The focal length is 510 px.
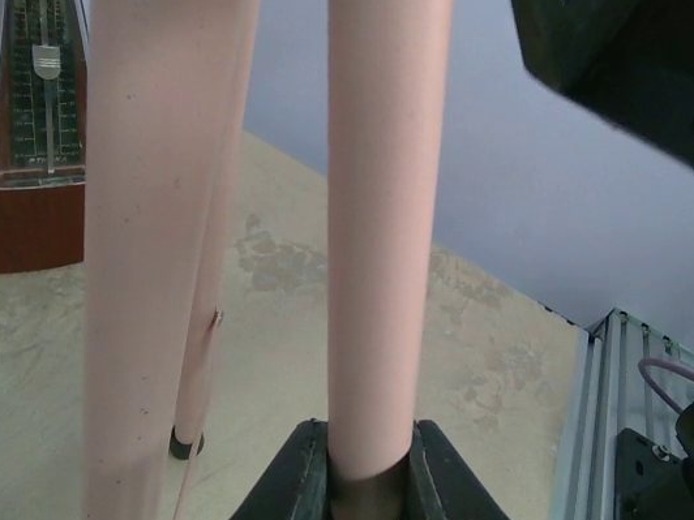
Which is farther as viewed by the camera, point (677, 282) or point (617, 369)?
point (677, 282)

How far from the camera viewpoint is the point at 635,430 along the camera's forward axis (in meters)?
0.460

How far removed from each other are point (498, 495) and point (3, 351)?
34.0 centimetres

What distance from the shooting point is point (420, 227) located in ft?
0.201

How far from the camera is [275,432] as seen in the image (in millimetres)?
334

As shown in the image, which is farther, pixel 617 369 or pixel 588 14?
pixel 617 369

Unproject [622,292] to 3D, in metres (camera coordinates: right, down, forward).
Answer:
(0.340, 0.040, 0.614)

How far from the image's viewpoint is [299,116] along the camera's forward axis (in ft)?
2.352

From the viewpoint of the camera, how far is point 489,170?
0.627 meters

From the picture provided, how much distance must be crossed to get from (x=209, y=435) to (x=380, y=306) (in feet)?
0.942

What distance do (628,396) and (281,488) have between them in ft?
1.759

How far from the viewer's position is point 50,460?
0.273 m

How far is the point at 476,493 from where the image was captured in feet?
0.206

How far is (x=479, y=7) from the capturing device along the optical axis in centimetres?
56.5

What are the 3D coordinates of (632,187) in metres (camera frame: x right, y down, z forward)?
(0.322, -0.083, 0.565)

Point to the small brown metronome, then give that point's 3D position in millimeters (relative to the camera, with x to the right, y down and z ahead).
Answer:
(26, 112), at (-203, -93, 327)

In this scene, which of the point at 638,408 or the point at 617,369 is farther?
the point at 617,369

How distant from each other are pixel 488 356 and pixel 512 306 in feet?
0.353
